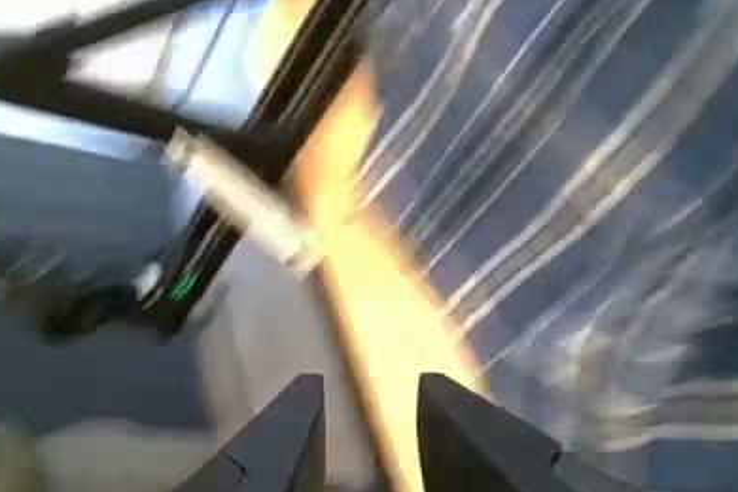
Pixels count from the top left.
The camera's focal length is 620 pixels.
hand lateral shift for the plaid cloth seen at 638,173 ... 128 mm right
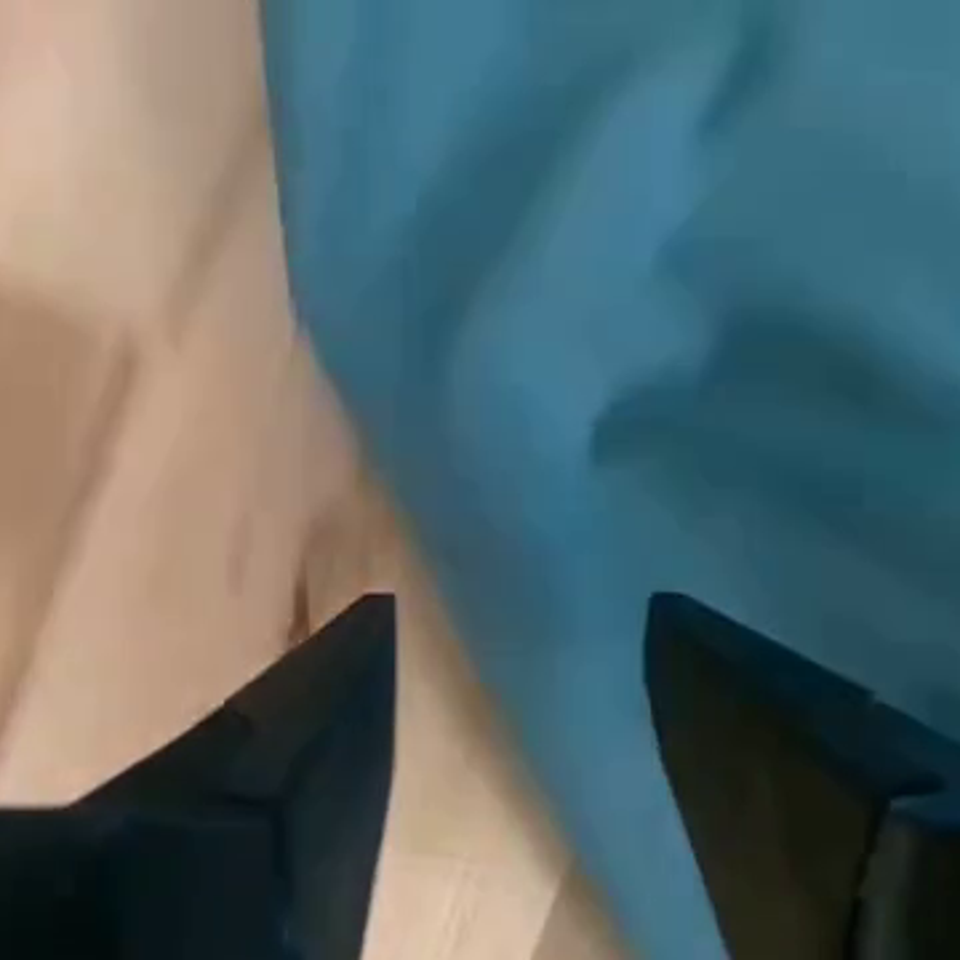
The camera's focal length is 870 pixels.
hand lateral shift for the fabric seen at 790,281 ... 49 mm right
